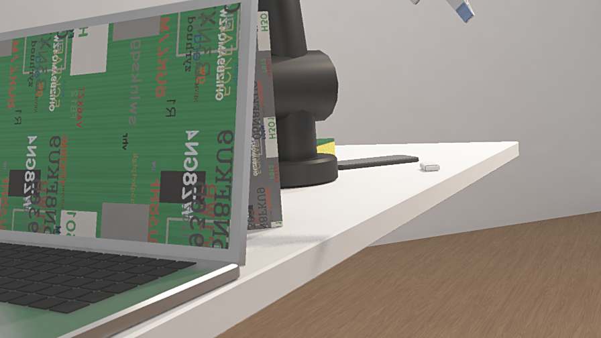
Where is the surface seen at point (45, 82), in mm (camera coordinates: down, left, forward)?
(-76, 226, 584)

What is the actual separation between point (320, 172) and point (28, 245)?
0.420 meters

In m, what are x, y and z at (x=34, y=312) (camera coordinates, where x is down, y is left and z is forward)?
(0.082, 0.152, 0.377)

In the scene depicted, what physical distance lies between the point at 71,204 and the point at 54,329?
224 millimetres

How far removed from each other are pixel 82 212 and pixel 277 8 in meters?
0.455

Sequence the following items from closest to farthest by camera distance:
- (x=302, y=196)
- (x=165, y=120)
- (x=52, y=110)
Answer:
(x=165, y=120) < (x=52, y=110) < (x=302, y=196)

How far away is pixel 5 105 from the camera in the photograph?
0.613 m

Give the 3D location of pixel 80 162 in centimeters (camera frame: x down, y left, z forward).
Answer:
(-0.5, 18.5, 55.3)

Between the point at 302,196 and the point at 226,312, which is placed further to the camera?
the point at 302,196

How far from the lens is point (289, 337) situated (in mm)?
2635

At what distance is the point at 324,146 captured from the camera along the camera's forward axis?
46.79 inches

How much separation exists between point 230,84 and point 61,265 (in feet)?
0.594

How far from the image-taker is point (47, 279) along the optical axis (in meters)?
0.444

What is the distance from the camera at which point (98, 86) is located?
0.548 metres

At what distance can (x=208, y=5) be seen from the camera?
1.613 feet

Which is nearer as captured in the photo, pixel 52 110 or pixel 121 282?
pixel 121 282

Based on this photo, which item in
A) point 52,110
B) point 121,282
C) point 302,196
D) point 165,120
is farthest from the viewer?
point 302,196

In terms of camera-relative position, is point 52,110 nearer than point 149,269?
No

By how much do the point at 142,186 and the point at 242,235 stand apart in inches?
3.99

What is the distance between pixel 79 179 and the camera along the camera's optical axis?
551 millimetres

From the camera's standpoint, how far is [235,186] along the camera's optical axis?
18.34 inches

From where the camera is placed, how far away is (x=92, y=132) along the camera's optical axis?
548 mm

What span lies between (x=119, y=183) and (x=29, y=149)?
11.9cm
